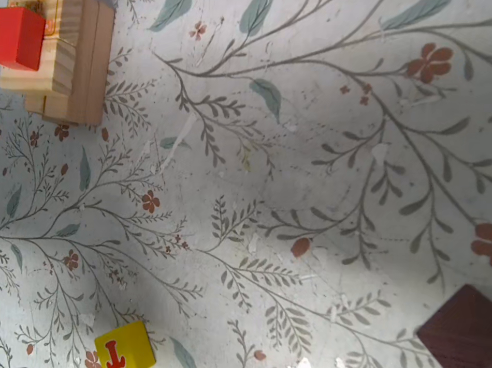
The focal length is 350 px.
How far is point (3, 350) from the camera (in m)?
0.318
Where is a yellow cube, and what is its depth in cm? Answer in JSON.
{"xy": [125, 351], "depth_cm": 21.5}
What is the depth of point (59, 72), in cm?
21.4
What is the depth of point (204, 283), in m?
0.208
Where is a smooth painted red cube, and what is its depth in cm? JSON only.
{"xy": [17, 39], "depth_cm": 20.4}
